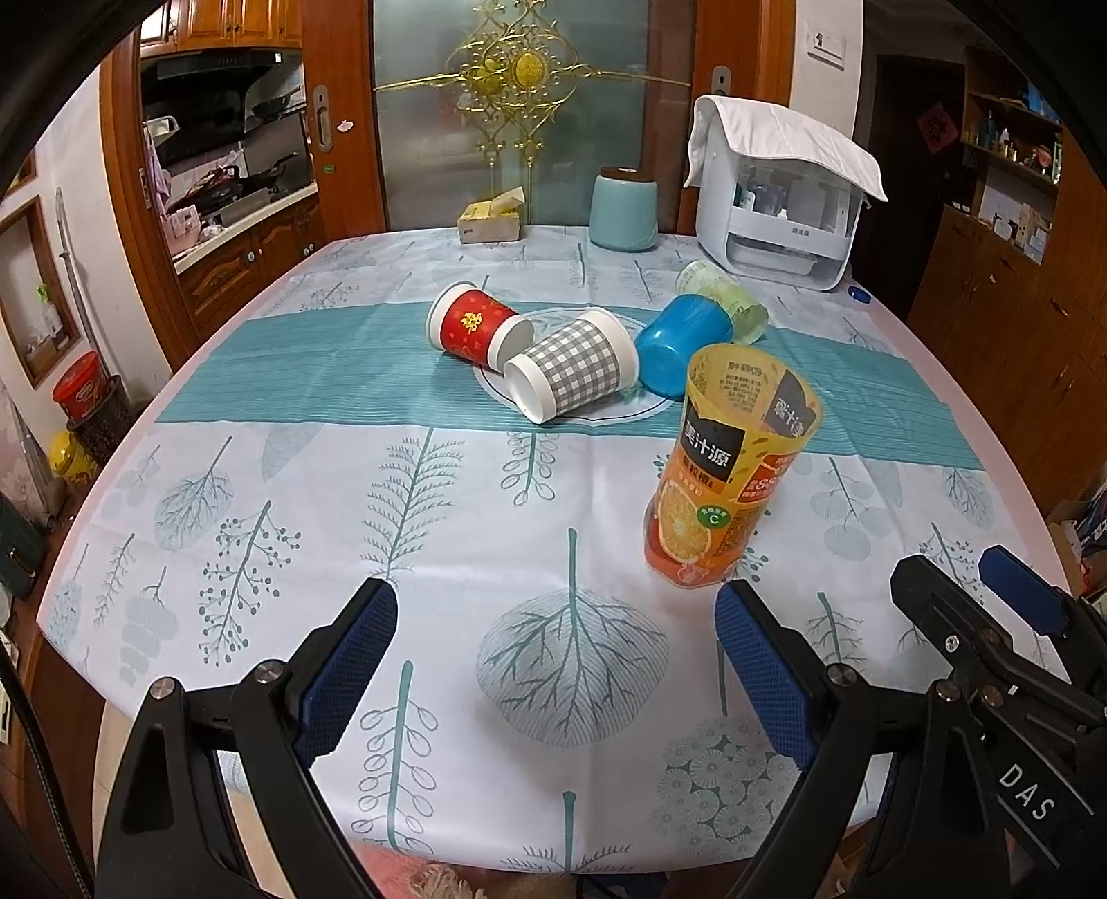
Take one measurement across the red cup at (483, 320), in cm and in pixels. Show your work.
Real size ≈ 5.8 cm
Opposite edges: (460, 357), (497, 300)
Apparent size = √((497 − 460)² + (357 − 300)²) = 68 px
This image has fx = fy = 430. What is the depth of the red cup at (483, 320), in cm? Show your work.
Depth = focal length × real size ÷ apparent size = 430 × 5.8 ÷ 68 = 36.7 cm
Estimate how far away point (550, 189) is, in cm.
70.3
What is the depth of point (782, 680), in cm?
7.0
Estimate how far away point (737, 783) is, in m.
0.154
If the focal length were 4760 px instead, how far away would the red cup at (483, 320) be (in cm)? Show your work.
Depth = focal length × real size ÷ apparent size = 4760 × 5.8 ÷ 68 = 406.0 cm
